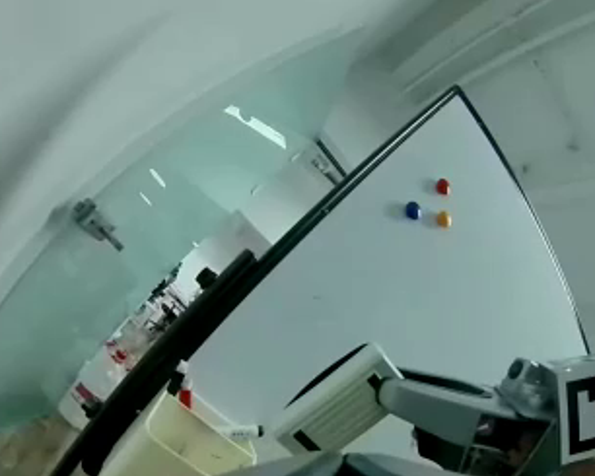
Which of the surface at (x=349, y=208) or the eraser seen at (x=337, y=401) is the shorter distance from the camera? the eraser seen at (x=337, y=401)
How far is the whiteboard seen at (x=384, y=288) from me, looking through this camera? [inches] It's roughly 15.9 in from the lens.
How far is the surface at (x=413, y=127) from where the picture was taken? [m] It's about 0.493 m away.
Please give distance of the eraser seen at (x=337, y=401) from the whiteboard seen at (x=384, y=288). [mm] Roughly 238 mm in a straight line.
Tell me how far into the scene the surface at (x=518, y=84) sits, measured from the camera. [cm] Looks like 183.0 cm.
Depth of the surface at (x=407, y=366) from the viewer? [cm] 38.9 cm, roughly.
